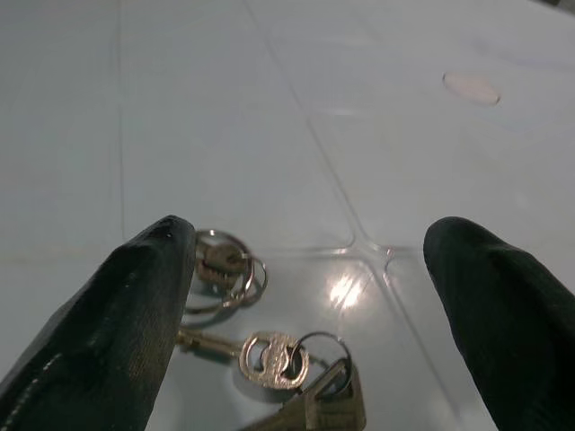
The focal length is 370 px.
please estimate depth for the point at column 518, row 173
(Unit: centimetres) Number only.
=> 22.1
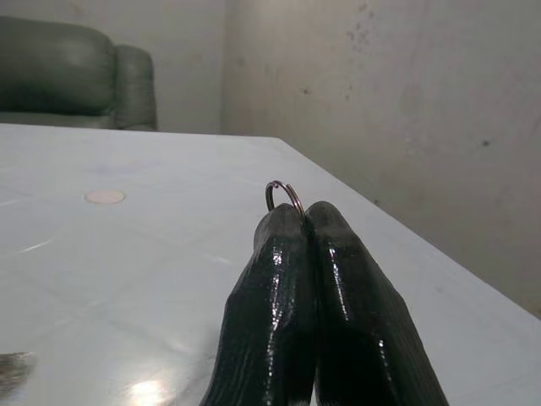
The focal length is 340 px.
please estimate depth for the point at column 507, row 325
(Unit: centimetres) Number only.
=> 30.6
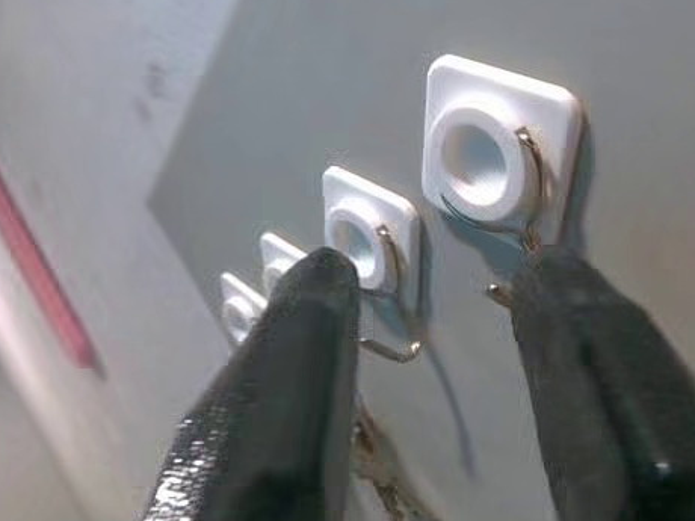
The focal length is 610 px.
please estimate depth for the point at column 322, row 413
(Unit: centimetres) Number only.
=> 6.6
